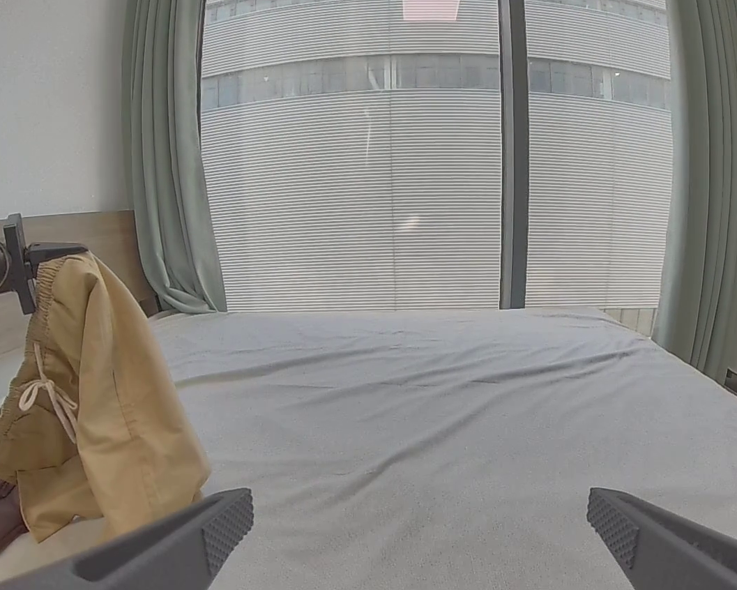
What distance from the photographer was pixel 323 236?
1618 millimetres

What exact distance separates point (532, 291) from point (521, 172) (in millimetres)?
498

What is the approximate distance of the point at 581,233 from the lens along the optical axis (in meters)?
1.363

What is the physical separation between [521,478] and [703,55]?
1858mm

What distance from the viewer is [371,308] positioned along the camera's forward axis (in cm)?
165.1

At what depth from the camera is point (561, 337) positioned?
1.042 m

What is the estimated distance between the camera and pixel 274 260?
1661 millimetres

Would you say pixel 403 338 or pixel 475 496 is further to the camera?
pixel 403 338

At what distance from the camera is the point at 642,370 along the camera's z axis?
0.759 meters

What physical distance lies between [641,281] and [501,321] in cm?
75.3

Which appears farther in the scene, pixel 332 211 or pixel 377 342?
pixel 332 211

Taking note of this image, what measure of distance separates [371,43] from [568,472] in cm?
171.3

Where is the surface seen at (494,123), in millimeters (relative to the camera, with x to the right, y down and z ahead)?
(528, -756, 1429)

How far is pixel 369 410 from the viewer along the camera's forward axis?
71.4cm

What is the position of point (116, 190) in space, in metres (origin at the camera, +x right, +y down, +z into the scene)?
(-1.122, -0.463, 1.421)

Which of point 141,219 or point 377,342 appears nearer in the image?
point 377,342

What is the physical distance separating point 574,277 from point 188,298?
5.536ft

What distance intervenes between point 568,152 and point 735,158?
79.4 cm

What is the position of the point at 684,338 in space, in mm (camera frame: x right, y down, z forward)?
(1390, 182, 1226)

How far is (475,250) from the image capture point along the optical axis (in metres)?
1.547

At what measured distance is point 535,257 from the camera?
1413 millimetres
